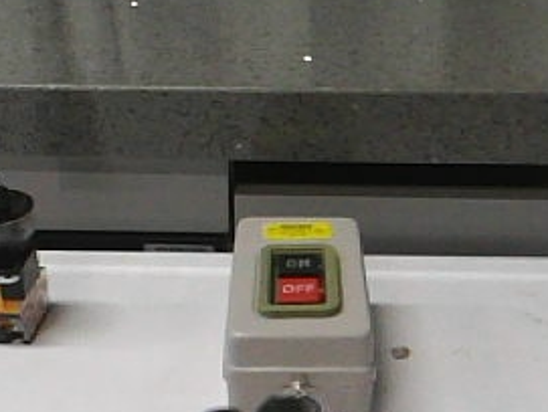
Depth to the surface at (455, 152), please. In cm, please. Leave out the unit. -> 49.9
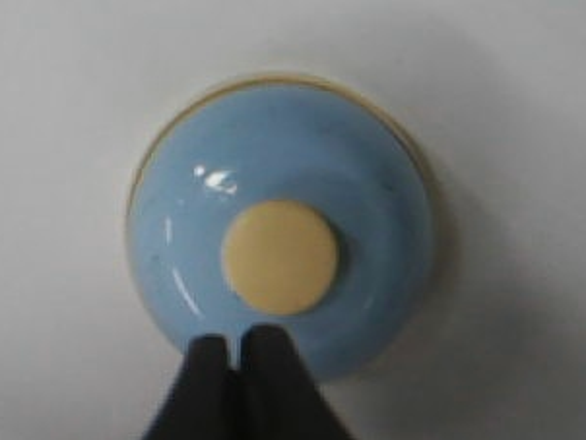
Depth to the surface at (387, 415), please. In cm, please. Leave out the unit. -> 21.3
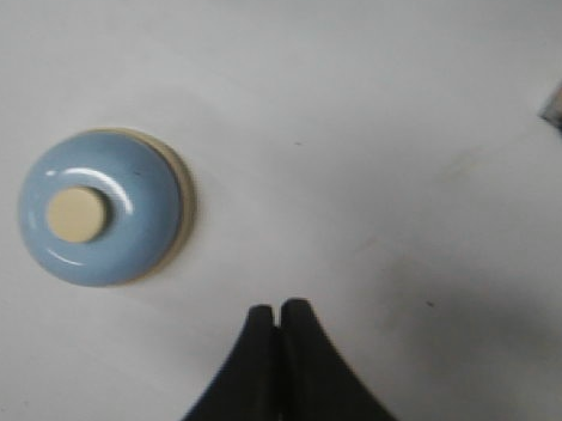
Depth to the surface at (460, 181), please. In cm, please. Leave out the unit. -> 23.7
